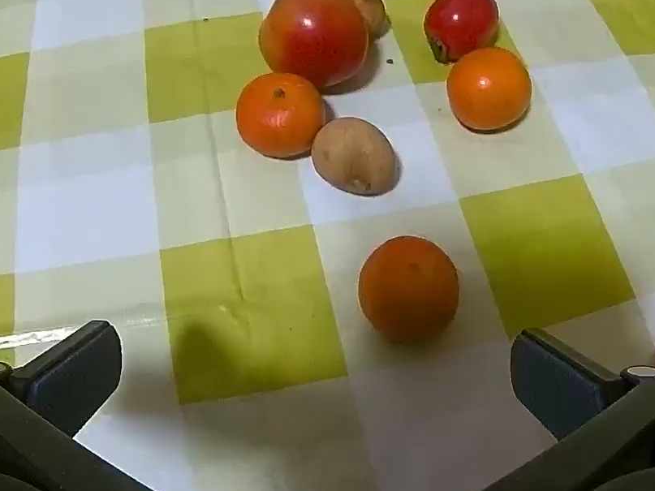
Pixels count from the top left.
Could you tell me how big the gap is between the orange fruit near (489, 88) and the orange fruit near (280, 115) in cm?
Roughly 5.0 centimetres

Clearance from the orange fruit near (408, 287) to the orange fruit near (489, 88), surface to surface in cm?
Roughly 6.5 centimetres

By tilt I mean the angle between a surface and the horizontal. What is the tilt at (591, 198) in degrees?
Roughly 0°

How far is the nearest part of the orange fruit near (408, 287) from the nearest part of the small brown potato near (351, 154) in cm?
Roughly 2.8 centimetres

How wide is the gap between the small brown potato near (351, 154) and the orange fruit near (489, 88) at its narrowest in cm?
Roughly 3.5 centimetres

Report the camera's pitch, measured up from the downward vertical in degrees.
Roughly 25°

